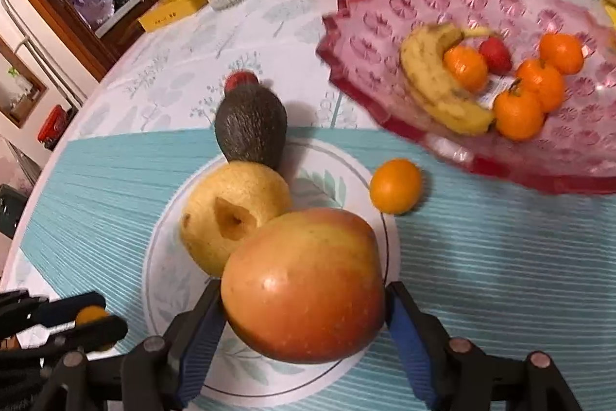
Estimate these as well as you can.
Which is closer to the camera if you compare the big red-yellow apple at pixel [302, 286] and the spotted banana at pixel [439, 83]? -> big red-yellow apple
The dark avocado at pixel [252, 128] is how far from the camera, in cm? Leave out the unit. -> 19.8
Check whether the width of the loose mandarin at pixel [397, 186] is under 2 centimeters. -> No
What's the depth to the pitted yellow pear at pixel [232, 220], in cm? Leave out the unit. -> 16.2
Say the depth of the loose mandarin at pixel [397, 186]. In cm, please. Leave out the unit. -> 16.5
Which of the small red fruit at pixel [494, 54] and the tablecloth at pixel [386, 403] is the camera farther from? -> small red fruit
